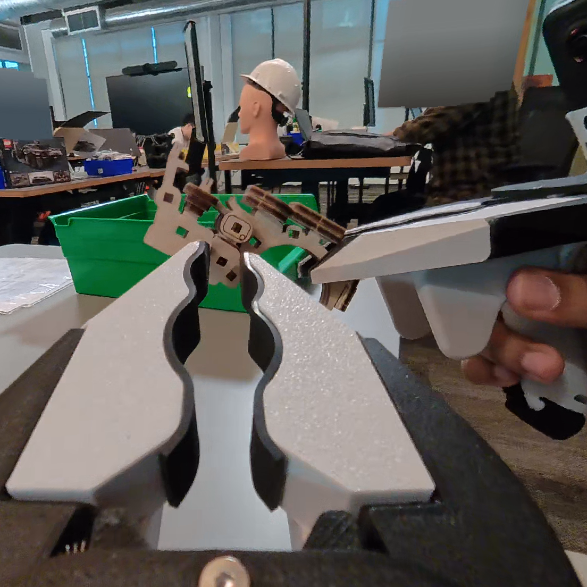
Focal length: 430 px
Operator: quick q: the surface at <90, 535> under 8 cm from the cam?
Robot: Yes.
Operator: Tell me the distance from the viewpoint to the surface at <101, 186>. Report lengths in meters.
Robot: The surface at <101, 186> sits about 2.755 m away.
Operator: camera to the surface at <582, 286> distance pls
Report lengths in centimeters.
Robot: About 18.3 cm.
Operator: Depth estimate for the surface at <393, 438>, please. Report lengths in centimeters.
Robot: 7.6 cm from the camera.
